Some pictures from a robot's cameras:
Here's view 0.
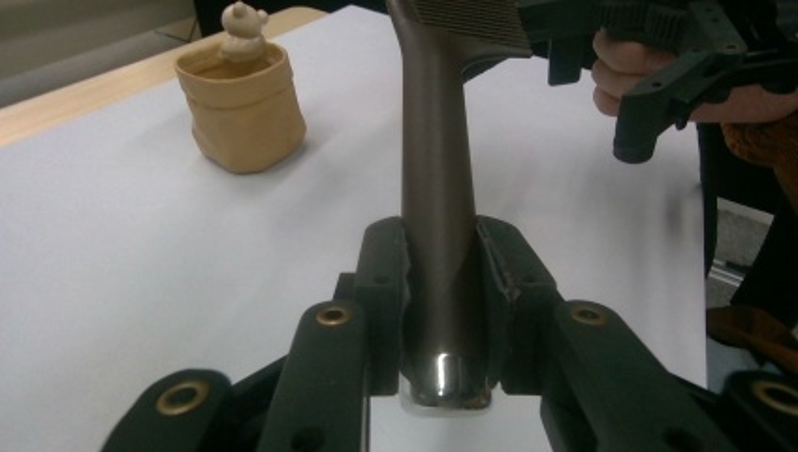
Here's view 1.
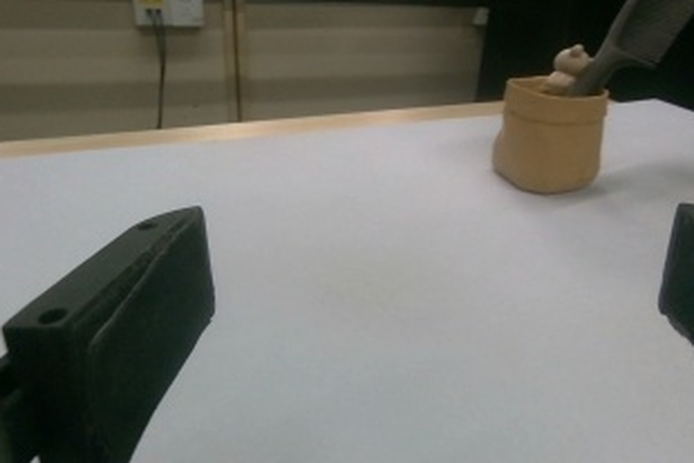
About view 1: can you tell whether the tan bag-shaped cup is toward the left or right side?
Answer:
Right.
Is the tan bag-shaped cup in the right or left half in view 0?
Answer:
Left.
